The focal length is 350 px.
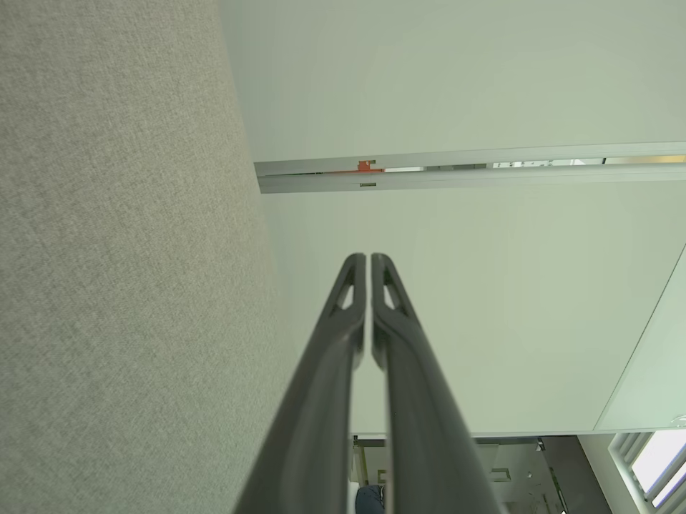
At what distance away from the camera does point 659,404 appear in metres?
1.268

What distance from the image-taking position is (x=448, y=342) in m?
1.033

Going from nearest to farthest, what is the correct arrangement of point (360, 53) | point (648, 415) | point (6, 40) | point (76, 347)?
point (6, 40), point (76, 347), point (360, 53), point (648, 415)

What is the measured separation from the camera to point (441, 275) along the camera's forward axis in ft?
2.945

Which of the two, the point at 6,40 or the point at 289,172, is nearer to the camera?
the point at 6,40

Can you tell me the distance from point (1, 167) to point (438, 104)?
671mm

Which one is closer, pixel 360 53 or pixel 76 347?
pixel 76 347

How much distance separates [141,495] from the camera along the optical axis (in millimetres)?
209

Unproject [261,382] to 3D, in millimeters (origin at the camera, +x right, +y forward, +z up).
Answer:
(-88, 391, -137)

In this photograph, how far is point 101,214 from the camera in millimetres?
185

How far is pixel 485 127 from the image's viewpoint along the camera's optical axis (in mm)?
685

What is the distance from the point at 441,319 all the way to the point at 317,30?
767 millimetres

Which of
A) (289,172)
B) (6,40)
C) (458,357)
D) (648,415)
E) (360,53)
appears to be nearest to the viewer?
(6,40)

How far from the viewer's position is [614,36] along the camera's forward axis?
0.588m

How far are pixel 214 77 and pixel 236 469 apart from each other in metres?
0.359

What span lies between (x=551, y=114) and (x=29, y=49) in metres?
0.792

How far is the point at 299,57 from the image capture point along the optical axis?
0.628 meters

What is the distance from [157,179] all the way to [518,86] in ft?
2.229

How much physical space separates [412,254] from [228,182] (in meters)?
0.605

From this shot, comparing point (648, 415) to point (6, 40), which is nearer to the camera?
point (6, 40)

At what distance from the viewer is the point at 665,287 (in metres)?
0.941

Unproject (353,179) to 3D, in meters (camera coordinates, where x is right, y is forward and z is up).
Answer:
(0.025, 0.752, 0.171)

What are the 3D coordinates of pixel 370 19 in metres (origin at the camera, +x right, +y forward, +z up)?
(0.050, 0.588, 0.417)
